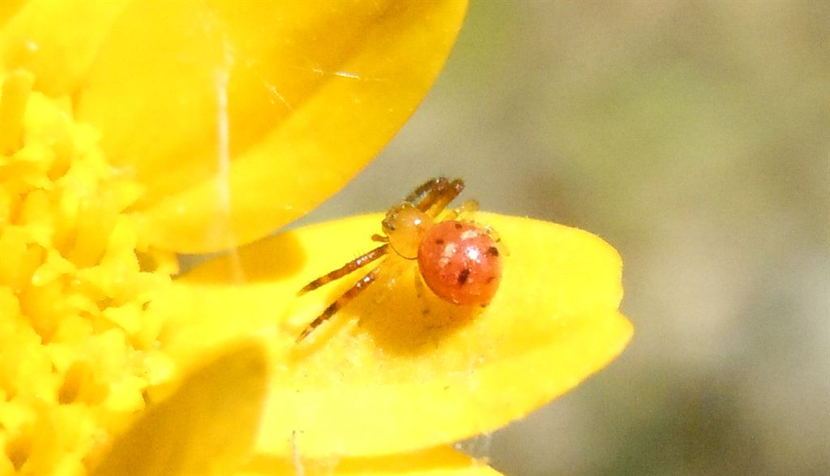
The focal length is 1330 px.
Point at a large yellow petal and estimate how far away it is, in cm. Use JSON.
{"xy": [405, 336], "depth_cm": 4.5}
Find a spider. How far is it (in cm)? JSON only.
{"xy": [433, 248], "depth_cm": 4.5}
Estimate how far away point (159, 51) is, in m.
0.044
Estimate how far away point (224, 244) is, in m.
0.045
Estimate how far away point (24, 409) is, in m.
0.040
